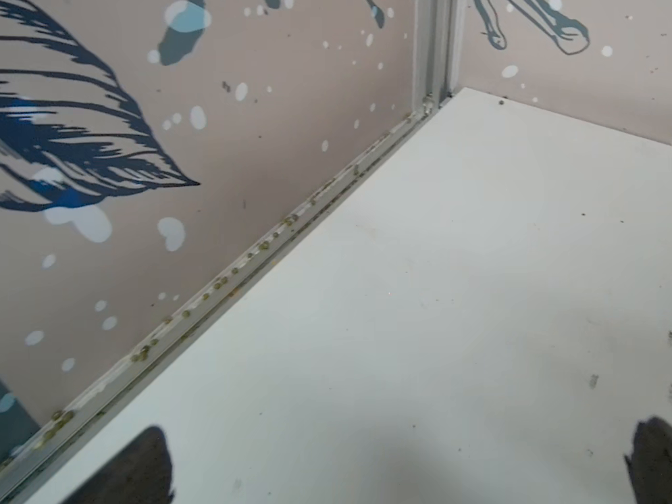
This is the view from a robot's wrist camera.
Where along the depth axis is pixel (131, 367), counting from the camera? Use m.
0.342 m.
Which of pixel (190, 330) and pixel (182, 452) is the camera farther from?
Pixel (190, 330).
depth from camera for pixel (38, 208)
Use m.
0.258 m.
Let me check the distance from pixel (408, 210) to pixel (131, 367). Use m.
0.218 m.
